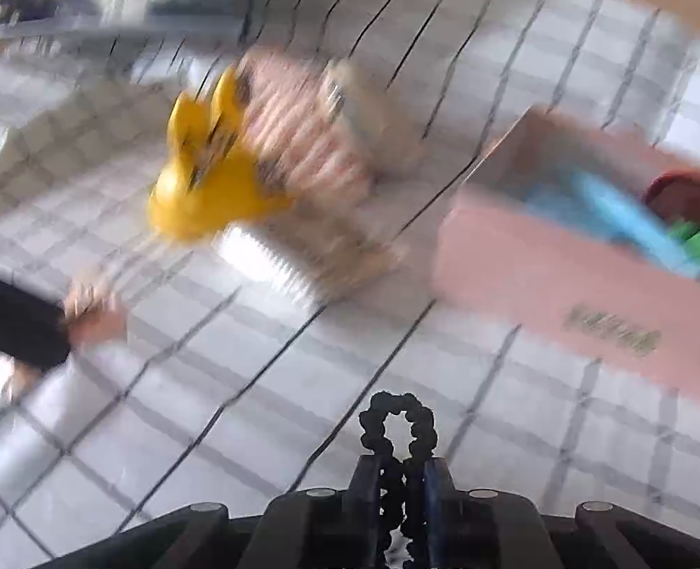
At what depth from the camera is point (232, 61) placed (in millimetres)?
468

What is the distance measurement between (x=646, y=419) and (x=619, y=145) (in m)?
0.237

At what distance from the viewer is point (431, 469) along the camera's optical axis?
10.0 cm

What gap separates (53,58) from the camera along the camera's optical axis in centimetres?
51.8

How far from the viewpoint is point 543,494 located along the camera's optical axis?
0.195 metres

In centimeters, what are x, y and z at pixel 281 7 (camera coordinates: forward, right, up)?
(47.5, -7.2, 27.7)

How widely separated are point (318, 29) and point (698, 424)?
0.453 metres

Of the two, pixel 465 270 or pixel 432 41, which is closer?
pixel 465 270

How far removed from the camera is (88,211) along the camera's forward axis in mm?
318

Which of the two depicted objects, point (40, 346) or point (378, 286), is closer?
point (40, 346)

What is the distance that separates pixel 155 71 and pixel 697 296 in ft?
1.735

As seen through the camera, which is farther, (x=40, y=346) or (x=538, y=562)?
(x=40, y=346)

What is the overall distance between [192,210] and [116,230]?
0.174ft

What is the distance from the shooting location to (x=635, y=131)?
39.2 centimetres

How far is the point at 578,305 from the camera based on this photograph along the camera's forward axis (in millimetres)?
251

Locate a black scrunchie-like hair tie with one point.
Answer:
(400,433)

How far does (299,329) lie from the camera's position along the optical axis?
266 mm

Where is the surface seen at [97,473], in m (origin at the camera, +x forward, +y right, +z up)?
(0.196, -0.109, -0.077)
